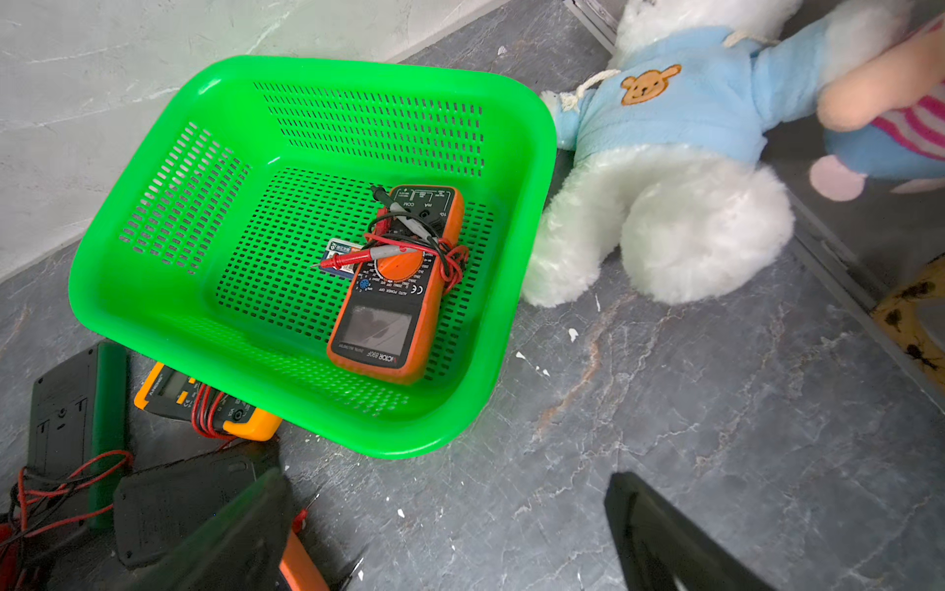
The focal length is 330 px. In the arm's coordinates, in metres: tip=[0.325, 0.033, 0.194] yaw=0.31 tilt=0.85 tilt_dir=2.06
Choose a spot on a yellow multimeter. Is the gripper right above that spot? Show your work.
Yellow multimeter: pixel (204, 405)
Spot straight below the gripper: (502, 451)
Offset right in the image ≈ -0.231 m
Offset up in the image ≈ 0.030 m
Image right, in the arm's axes = (cos(yaw), sin(yaw)) = (cos(0.31), sin(0.31)) = (0.952, 0.305)
Image up, in the arm's axes = (-sin(yaw), cos(yaw)) = (-0.305, 0.952)
Move = offset right × image right + offset up × image up = -0.231 × (0.952, 0.305) + 0.030 × (-0.305, 0.952) = (-0.229, -0.042) m
Goal = tip + move = (0.325, 0.033) + (-0.229, -0.042) = (0.096, -0.009) m
Length of the move = √((-0.229)² + (-0.042)²) = 0.233 m
Lined up (within 0.02 m)? 0.233 ≥ 0.02, so no
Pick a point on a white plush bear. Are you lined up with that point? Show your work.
White plush bear: pixel (665, 214)
Spot straight below the gripper: (502, 451)
Offset right in the image ≈ 0.096 m
Offset up in the image ≈ 0.109 m
Image right, in the arm's axes = (cos(yaw), sin(yaw)) = (cos(0.31), sin(0.31)) = (0.952, 0.305)
Image up, in the arm's axes = (-sin(yaw), cos(yaw)) = (-0.305, 0.952)
Move = offset right × image right + offset up × image up = 0.096 × (0.952, 0.305) + 0.109 × (-0.305, 0.952) = (0.058, 0.133) m
Goal = tip + move = (0.325, 0.033) + (0.058, 0.133) = (0.383, 0.166) m
Length of the move = √(0.058² + 0.133²) = 0.145 m
Lined up (within 0.02 m)? 0.145 ≥ 0.02, so no
